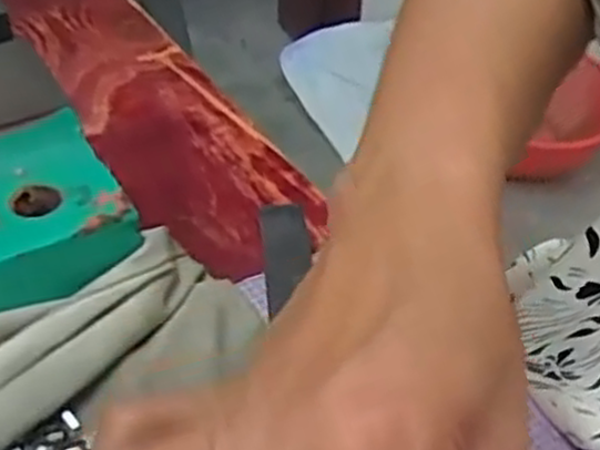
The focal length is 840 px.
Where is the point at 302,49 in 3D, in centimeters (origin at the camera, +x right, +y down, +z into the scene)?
(1.2, -35.8, 175.0)

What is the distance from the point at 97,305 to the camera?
271mm

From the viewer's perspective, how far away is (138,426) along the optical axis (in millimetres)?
191

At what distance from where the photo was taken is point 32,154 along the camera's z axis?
28.4 cm

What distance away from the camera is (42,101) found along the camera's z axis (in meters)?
0.290

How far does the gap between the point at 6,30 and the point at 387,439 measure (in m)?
0.229

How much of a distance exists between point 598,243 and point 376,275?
0.750ft

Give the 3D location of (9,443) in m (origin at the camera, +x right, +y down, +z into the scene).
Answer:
(-0.081, 0.063, 0.252)

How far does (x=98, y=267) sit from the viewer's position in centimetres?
28.0

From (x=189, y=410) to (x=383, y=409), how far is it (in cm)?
5.3

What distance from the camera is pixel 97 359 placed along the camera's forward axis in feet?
0.883

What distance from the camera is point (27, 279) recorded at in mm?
267

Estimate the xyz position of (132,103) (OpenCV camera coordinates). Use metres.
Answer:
(-0.076, -0.056, 0.412)

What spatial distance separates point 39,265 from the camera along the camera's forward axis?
0.875 feet

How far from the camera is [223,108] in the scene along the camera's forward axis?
0.408 metres
